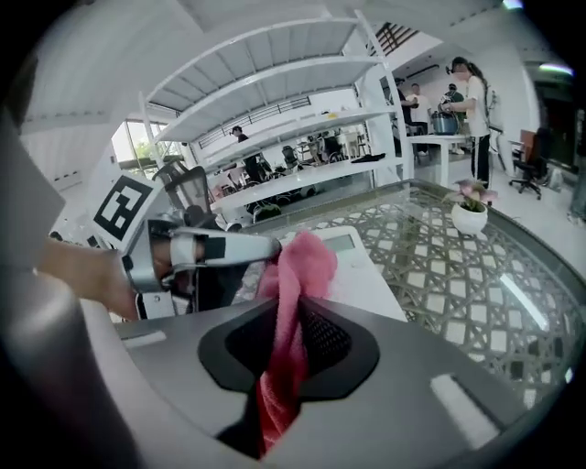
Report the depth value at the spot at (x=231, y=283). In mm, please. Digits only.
152
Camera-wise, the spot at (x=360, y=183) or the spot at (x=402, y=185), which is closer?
spot at (x=402, y=185)
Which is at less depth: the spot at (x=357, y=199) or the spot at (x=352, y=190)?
spot at (x=357, y=199)
